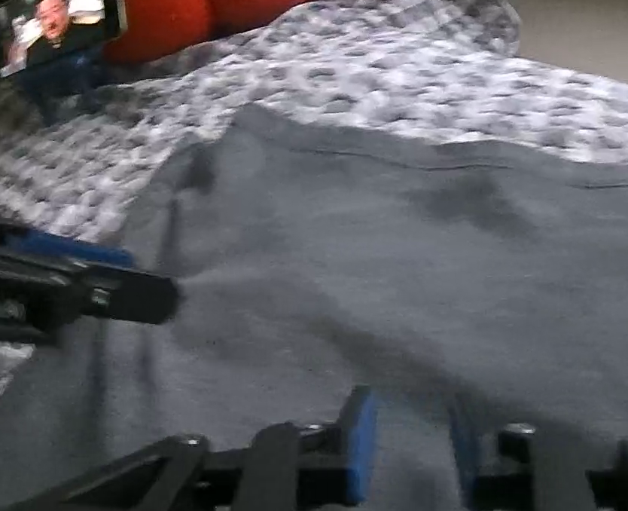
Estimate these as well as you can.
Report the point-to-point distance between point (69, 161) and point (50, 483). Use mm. 311mm.
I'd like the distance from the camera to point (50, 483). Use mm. 190mm.
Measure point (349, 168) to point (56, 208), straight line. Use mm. 214mm.
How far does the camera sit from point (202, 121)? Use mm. 390mm.
